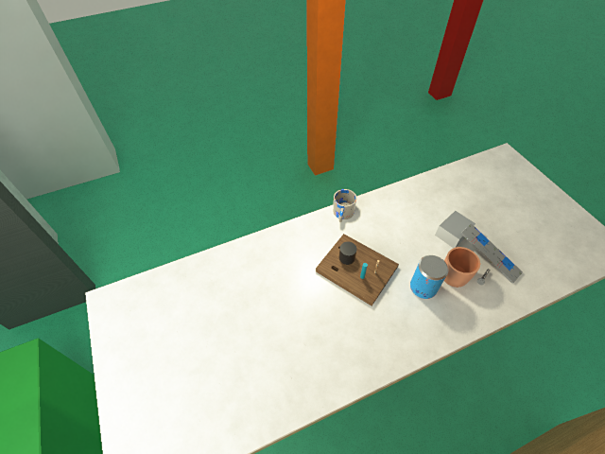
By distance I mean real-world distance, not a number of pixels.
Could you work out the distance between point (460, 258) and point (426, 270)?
17 cm
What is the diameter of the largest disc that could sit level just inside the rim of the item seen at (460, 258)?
8 cm
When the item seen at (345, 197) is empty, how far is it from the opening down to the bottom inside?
6 cm
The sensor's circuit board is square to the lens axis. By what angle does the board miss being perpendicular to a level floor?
53 degrees
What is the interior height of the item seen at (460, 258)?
7 cm
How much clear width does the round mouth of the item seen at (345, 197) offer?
6 cm
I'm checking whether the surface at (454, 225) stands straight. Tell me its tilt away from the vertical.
90 degrees
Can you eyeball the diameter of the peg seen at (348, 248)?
5 cm
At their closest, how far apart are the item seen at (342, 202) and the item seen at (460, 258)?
30 cm
